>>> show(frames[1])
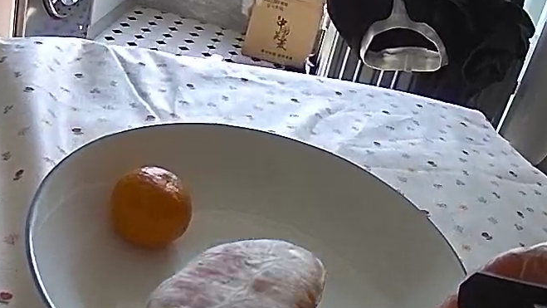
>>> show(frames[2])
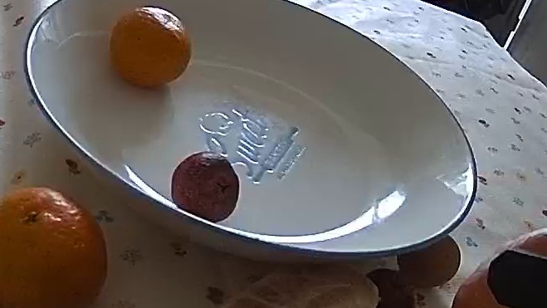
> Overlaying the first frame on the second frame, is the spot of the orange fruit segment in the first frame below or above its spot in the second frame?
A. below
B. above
A.
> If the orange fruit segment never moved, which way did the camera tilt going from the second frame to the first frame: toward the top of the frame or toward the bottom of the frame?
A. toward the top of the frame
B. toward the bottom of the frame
A.
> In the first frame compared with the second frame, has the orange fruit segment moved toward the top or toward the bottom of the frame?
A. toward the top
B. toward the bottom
B.
